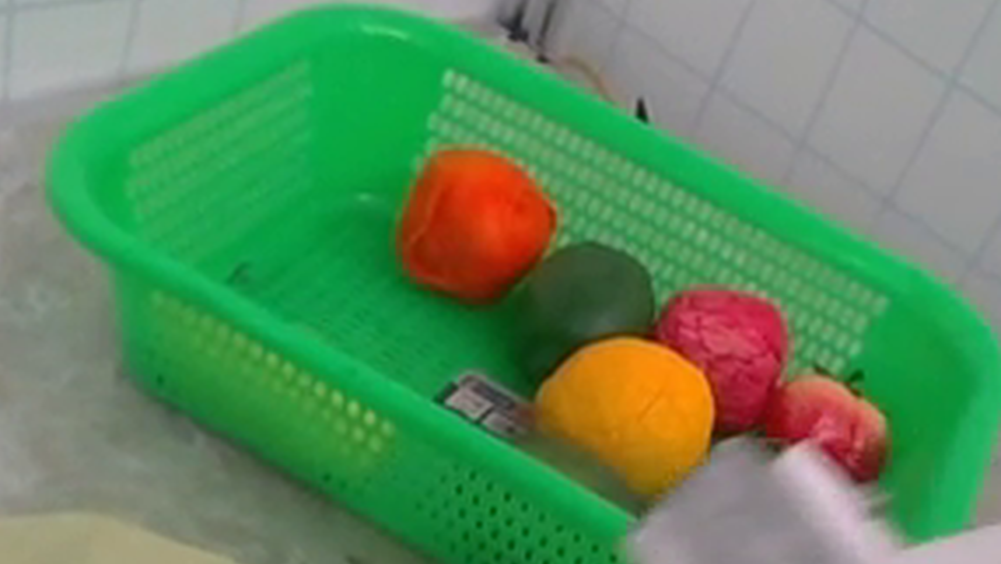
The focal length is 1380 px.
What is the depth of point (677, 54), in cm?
93.1
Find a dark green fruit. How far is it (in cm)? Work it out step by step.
Position in the image: (586, 296)
Edges: (517, 329), (645, 272)
Size in the image = sqrt((645 - 517)**2 + (329 - 272)**2) = 140 px
Actual size ~ 6.5 cm
Distance from the camera = focal length * actual size / size in the image = 1380 * 6.5 / 140 = 64.1 cm
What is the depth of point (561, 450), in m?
0.554
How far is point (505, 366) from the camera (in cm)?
65.1
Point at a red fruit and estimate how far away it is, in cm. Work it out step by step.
Position in the image: (726, 331)
Edges: (693, 288), (769, 401)
Size in the image = sqrt((769 - 693)**2 + (401 - 288)**2) = 136 px
Actual size ~ 6.3 cm
Distance from the camera = focal length * actual size / size in the image = 1380 * 6.3 / 136 = 63.9 cm
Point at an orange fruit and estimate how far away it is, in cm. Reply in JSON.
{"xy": [635, 401], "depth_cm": 55.3}
